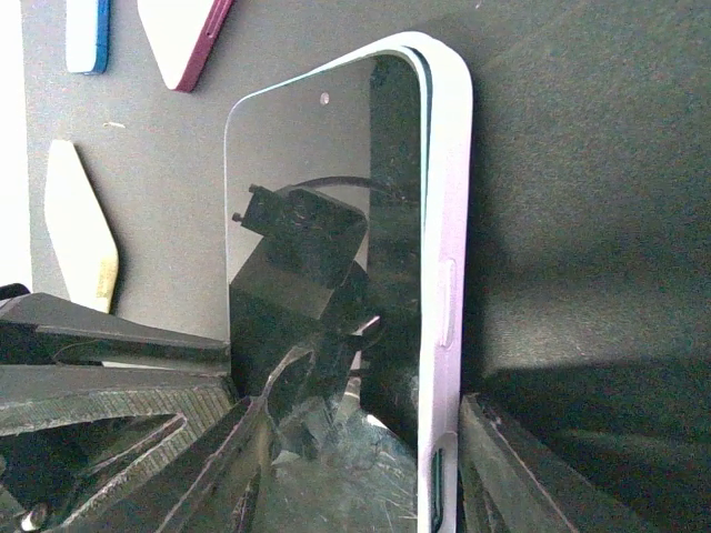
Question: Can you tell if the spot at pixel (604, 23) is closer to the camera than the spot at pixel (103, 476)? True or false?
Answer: True.

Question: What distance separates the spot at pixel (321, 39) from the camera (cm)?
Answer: 12.6 cm.

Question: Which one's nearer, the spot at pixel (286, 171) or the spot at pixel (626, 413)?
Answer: The spot at pixel (626, 413).

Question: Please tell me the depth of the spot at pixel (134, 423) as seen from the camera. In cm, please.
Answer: 13.9 cm.

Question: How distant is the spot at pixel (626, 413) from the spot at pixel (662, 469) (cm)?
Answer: 1.0 cm.

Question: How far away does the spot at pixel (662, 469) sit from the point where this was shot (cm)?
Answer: 7.2 cm.

